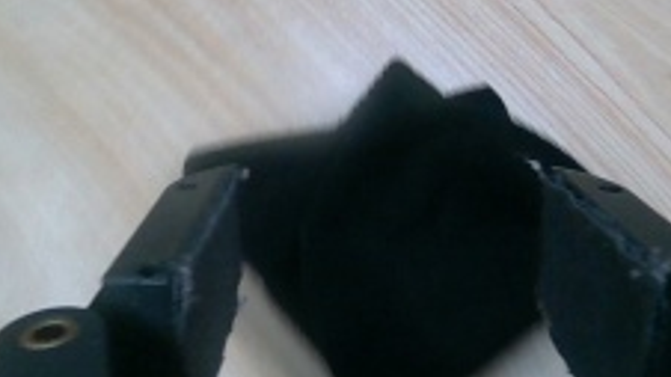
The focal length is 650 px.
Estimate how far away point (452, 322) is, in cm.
14.0
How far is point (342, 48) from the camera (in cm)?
20.3
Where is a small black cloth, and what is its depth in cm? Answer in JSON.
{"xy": [390, 203], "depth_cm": 14.8}
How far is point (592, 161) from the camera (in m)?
0.181
